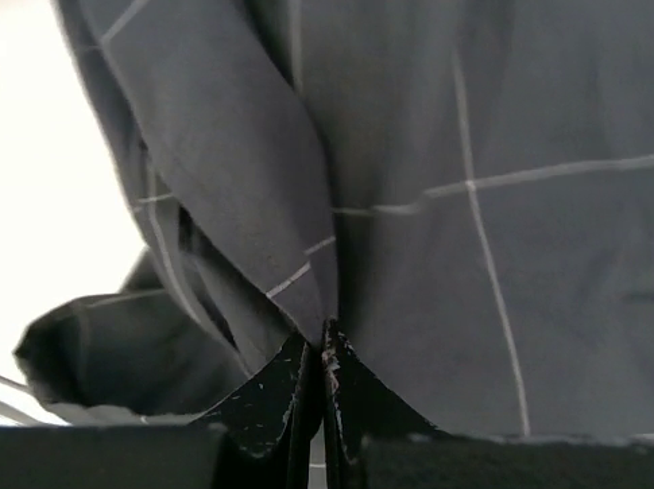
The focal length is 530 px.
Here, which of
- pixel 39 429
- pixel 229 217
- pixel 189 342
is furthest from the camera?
pixel 189 342

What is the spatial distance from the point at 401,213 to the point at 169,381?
0.14 metres

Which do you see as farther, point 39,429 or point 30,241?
point 30,241

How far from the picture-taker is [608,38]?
0.660ft

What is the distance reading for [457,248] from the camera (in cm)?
21.5

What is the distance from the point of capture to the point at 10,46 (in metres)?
0.30

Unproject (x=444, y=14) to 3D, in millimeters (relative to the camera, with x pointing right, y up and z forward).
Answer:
(43, 86, 195)

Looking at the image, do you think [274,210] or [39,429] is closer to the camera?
[39,429]

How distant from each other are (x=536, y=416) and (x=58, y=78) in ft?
0.99

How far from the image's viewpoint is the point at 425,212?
0.21 m

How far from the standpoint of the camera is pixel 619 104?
0.20 m

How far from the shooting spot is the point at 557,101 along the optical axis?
0.20 metres

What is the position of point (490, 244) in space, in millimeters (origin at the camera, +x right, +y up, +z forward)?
(67, 0, 214)

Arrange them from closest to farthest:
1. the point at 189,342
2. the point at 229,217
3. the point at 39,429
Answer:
the point at 39,429
the point at 229,217
the point at 189,342

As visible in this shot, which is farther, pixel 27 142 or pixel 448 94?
pixel 27 142

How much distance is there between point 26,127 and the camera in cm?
29.5

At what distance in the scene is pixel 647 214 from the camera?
214 millimetres

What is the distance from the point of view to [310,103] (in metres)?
0.20

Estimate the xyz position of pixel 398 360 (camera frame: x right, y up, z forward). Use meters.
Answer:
(0.030, -0.049, 0.220)

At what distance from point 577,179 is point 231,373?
0.575 feet

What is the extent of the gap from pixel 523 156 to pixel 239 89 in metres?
0.11

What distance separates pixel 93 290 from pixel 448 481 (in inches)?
11.54

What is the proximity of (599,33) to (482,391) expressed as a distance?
152 mm
